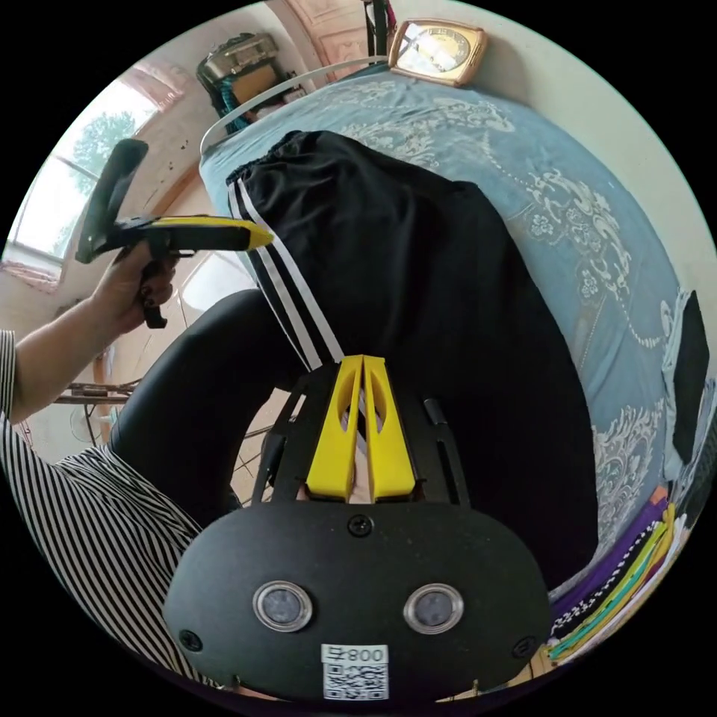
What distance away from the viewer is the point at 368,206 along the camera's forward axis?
260 mm

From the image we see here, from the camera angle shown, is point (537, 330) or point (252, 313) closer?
point (537, 330)

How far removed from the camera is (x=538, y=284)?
0.225m

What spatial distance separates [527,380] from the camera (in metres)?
0.216

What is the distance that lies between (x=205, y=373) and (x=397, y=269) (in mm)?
297

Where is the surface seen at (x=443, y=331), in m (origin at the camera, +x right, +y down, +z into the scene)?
(0.096, -0.041, 0.236)

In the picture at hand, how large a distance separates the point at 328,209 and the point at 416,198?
133 mm

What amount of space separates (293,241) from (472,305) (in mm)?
256

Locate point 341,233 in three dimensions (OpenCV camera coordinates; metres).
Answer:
(-0.029, -0.183, 0.258)

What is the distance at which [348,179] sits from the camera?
0.878 ft

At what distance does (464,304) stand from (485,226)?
0.134 m

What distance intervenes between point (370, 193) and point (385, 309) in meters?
0.200

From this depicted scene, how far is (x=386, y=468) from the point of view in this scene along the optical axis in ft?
0.215

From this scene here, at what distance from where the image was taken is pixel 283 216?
0.268m

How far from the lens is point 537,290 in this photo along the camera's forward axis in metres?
0.216

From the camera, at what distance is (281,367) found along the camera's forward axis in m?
0.327

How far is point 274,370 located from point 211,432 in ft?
0.446

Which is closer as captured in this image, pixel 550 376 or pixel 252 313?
pixel 550 376

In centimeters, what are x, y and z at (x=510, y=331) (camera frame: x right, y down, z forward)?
(18.5, -4.2, 22.2)

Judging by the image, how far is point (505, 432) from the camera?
0.218 m
